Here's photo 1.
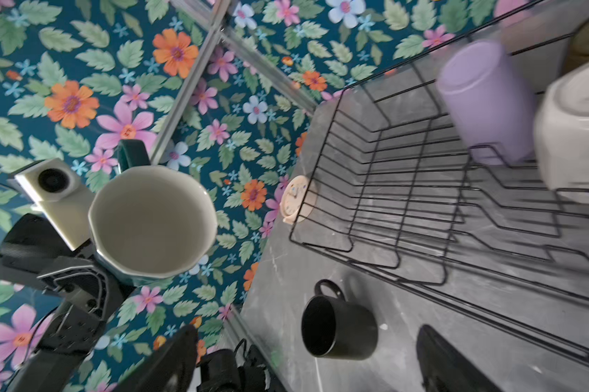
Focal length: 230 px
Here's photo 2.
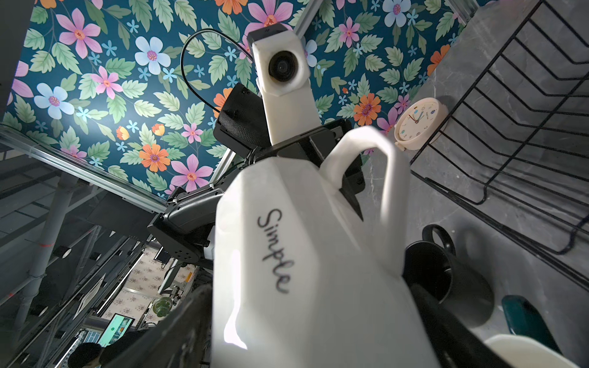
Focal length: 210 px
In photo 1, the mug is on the left.
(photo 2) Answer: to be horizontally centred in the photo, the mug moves left.
